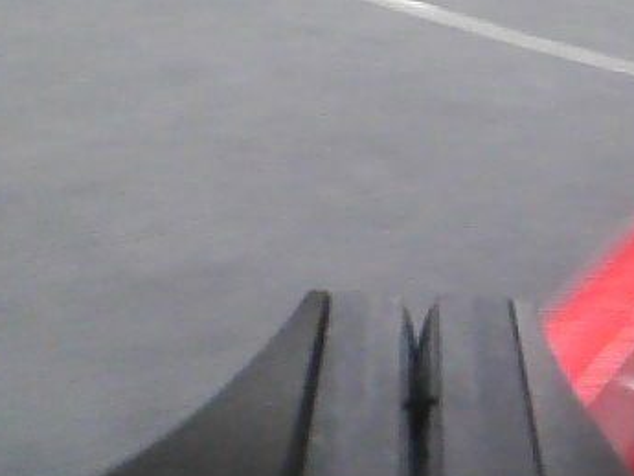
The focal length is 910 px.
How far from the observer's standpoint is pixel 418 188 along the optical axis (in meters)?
0.46

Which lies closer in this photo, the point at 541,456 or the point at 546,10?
the point at 541,456

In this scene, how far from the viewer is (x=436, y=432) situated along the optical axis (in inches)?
3.81

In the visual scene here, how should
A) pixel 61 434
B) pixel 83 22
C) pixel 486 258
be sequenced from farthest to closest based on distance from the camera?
pixel 83 22 > pixel 486 258 > pixel 61 434

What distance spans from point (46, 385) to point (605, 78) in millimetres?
452

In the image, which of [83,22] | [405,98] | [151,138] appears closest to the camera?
[151,138]

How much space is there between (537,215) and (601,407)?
136 mm

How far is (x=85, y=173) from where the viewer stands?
45.9cm

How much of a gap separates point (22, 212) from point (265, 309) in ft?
0.43

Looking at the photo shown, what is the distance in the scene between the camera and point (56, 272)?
1.249 feet

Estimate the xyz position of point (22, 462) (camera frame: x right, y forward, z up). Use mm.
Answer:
(-88, 292, -67)

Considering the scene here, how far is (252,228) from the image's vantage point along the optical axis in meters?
0.42

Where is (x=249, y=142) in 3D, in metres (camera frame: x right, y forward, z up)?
(-0.037, 0.501, 0.053)

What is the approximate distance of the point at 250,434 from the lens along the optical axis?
0.09m

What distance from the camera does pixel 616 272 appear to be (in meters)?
0.40

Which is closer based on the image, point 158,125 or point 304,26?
point 158,125

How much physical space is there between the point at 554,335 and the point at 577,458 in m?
0.28

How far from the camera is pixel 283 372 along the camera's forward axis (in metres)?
0.11

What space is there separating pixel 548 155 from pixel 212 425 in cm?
44.2

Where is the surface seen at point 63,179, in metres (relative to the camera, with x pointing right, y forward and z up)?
(-0.122, 0.454, 0.029)

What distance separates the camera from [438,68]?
0.62m

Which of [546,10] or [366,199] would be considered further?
[546,10]

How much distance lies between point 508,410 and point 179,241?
12.56 inches
